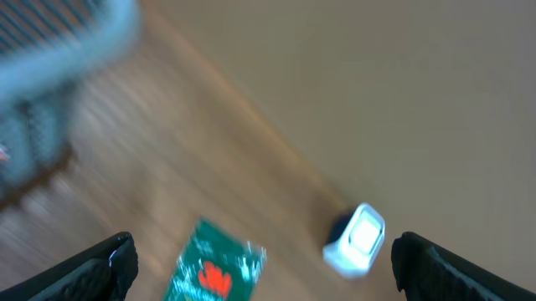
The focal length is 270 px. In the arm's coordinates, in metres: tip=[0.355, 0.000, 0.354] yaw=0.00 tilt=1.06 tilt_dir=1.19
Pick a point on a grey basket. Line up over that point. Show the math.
Grey basket: pixel (51, 63)
Going straight down, the gripper lands at: (119, 279)
Gap right in the picture ≈ -0.101 m
Gap up in the picture ≈ 0.112 m
Picture right, in the arm's axes = (cos(yaw), sin(yaw)) = (cos(0.00), sin(0.00)) = (1.000, 0.000)
Picture up, in the arm's axes = (-sin(yaw), cos(yaw)) = (0.000, 1.000)
Move = gap right × picture right + gap up × picture up = -0.101 × (1.000, 0.000) + 0.112 × (0.000, 1.000) = (-0.101, 0.112) m
Goal = tip + move = (0.355, 0.000) + (-0.101, 0.112) = (0.254, 0.112) m
Length of the move = √((-0.101)² + 0.112²) = 0.151 m
Lined up before the move (within 0.02 m)? 0.151 ≥ 0.02, so no
